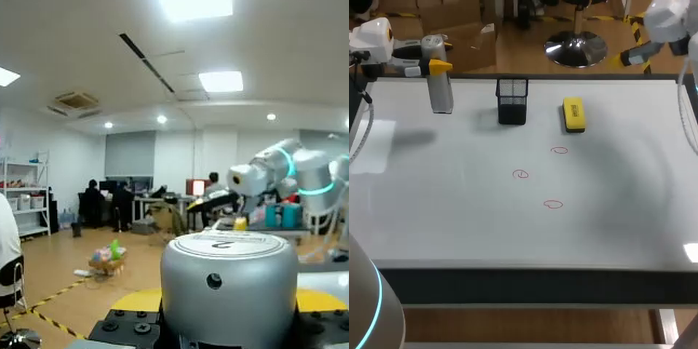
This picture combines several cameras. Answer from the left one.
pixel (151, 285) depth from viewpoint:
2.23 metres
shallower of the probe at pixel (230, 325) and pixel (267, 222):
the probe at pixel (230, 325)
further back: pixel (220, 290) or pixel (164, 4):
pixel (164, 4)
